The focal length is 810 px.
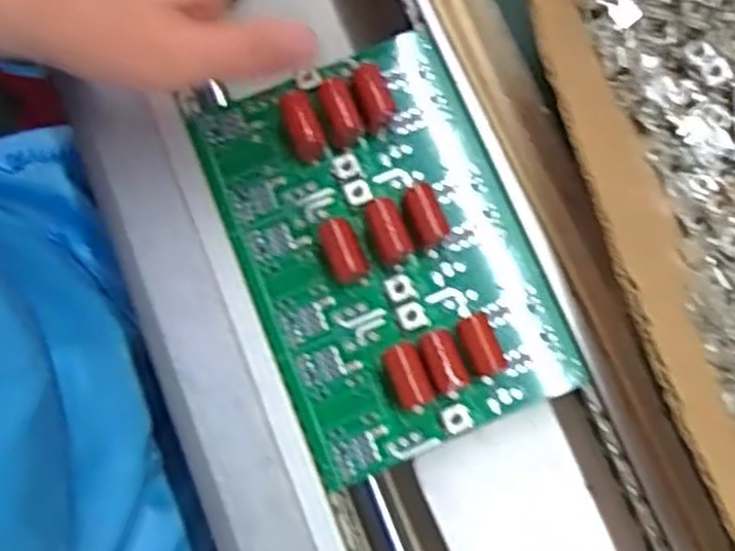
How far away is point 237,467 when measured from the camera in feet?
1.103

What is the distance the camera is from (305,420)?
35.3 centimetres

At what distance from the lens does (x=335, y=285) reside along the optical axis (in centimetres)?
36.5

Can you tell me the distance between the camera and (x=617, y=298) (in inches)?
13.49

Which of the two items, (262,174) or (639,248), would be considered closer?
(639,248)

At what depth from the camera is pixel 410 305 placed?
0.351m

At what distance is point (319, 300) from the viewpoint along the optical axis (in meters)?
0.364

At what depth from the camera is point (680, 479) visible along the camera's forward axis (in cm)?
32.6

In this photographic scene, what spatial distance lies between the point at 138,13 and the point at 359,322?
0.154 meters

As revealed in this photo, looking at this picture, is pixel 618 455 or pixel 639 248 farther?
pixel 618 455

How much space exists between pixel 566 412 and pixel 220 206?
0.621 feet

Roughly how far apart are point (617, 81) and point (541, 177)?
0.052 meters

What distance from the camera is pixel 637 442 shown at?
0.338 metres

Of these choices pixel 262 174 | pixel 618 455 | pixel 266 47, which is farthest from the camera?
pixel 262 174

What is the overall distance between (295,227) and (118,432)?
17.9 cm

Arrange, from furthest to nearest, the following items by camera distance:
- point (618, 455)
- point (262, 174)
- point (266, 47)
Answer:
point (262, 174) → point (618, 455) → point (266, 47)

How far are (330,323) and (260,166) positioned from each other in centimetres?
8.3

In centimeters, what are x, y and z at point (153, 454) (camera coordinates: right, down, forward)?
(-12.6, 10.6, 48.3)

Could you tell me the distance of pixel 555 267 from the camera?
0.356m

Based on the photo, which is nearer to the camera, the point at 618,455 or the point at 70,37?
the point at 70,37

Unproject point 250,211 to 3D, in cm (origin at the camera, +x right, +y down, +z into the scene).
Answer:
(-5.4, -3.0, 37.6)

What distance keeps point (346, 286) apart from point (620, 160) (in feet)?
0.428

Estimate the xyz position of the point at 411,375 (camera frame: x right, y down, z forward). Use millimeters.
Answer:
(18, 42, 333)
